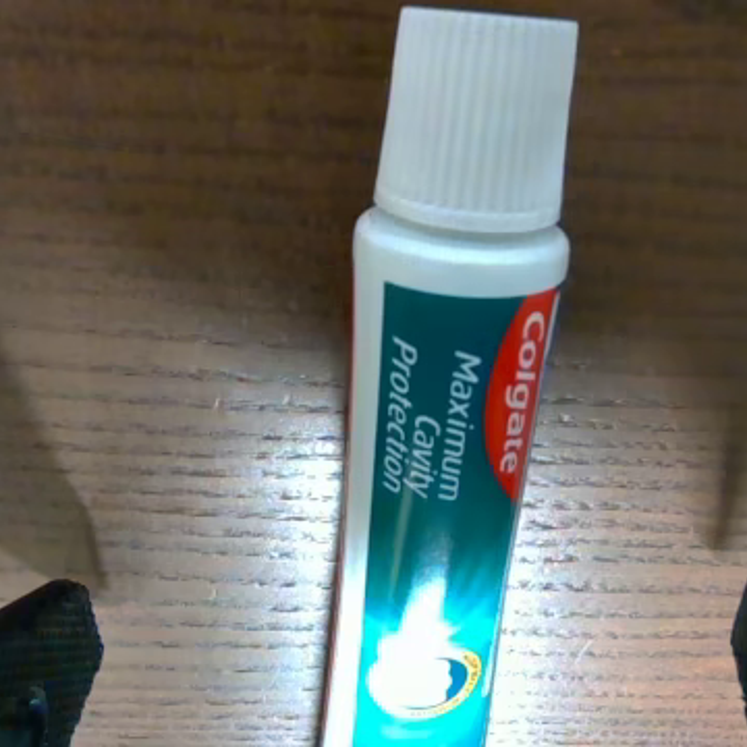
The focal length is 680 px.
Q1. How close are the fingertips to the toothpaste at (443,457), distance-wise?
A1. 1.5 in.

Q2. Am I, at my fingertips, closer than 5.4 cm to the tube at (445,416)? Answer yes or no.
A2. Yes.

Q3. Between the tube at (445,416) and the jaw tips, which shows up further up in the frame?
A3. The tube at (445,416).

